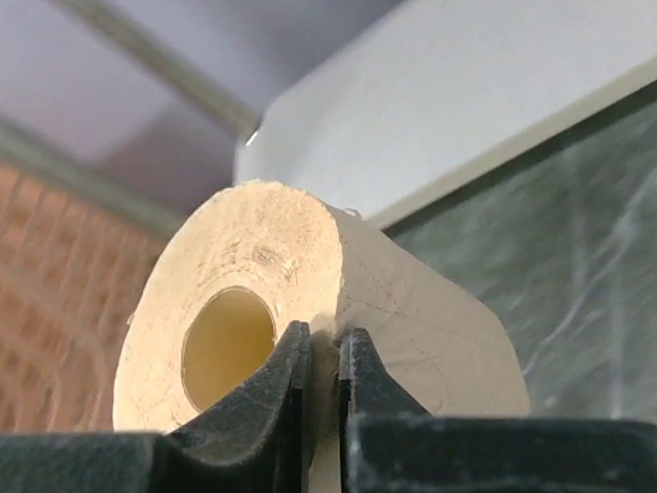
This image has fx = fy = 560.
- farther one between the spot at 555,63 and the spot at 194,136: The spot at 194,136.
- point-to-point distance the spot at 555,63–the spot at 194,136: 42.0 centimetres.
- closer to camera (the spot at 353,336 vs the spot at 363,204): The spot at 353,336.
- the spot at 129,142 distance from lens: 63.6 centimetres.
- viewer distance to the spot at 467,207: 40.2 centimetres.
